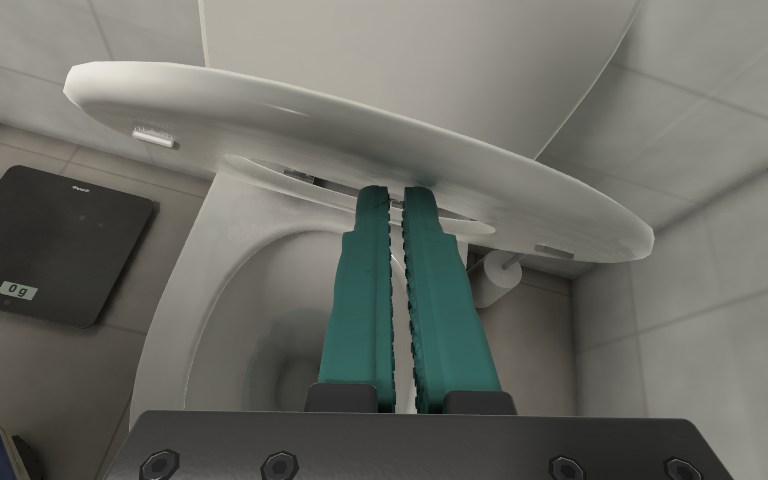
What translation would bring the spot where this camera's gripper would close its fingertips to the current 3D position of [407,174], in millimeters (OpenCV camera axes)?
(4, -9, -22)

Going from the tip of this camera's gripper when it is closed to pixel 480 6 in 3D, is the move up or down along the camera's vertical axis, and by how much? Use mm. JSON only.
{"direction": "up", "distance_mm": 184}

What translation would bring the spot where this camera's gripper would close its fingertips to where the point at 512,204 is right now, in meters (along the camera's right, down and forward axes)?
(0.041, 0.001, -0.018)

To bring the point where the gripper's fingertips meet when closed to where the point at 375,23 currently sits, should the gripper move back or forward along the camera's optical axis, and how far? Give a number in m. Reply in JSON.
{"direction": "forward", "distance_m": 0.215}

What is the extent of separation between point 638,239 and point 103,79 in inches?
8.50

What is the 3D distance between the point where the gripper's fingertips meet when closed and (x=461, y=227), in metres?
0.263

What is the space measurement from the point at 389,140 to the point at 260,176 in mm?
323

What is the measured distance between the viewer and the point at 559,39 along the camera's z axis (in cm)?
37.2

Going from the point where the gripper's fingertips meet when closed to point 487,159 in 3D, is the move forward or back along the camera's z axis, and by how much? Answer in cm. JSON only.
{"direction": "back", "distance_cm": 3.1}

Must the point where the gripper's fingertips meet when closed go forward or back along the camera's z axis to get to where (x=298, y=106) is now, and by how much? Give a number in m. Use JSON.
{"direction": "back", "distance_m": 0.037}

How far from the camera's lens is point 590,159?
2.471 feet

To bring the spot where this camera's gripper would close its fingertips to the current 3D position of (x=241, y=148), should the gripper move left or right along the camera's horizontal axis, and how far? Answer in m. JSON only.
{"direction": "left", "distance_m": 0.071}

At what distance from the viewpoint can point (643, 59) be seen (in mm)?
575

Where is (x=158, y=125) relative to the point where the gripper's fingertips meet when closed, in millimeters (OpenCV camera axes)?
(-108, -39, 28)

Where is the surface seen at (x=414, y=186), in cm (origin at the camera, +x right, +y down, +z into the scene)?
(1.2, -2.0, 16.2)

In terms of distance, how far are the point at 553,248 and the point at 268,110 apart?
21.5 centimetres

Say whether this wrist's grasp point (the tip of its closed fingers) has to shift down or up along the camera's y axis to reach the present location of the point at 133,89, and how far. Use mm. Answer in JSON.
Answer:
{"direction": "up", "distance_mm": 38}

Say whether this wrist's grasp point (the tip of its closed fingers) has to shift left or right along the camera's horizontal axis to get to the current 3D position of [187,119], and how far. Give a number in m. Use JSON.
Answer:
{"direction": "left", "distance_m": 0.076}

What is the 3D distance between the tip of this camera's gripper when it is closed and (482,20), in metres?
0.279

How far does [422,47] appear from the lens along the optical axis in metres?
0.395
